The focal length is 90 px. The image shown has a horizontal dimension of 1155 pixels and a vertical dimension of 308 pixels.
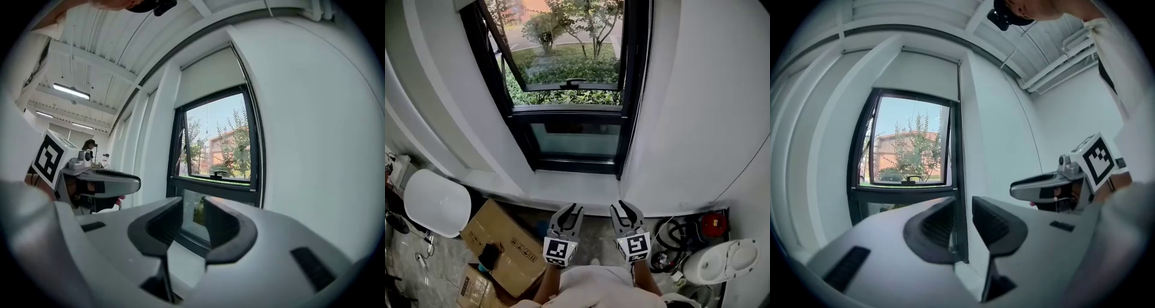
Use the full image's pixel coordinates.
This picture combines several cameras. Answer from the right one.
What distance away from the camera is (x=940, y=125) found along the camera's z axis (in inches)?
32.53

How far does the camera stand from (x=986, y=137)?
0.485 metres

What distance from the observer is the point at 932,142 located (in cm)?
79.3

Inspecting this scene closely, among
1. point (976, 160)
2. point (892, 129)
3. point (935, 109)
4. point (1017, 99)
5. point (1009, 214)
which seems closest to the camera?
point (1009, 214)

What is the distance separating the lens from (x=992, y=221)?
0.223 ft

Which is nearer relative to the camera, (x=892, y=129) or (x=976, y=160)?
(x=976, y=160)

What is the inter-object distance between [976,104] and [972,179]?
1.557 ft

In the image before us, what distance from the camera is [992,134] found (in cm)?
51.6

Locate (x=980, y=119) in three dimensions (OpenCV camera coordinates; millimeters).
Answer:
(102, -199, 500)

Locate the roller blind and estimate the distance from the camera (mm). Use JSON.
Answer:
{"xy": [918, 74], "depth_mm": 601}

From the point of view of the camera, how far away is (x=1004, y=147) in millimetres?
540

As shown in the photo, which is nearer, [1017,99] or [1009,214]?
[1009,214]

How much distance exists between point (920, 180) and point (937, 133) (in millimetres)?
450

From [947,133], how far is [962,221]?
746mm

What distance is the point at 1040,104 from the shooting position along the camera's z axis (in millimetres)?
1272

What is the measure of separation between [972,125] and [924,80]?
59.1cm

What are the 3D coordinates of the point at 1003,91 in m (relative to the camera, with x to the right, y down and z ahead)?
(0.414, -0.632, 0.781)

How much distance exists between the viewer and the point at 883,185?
59.2 cm
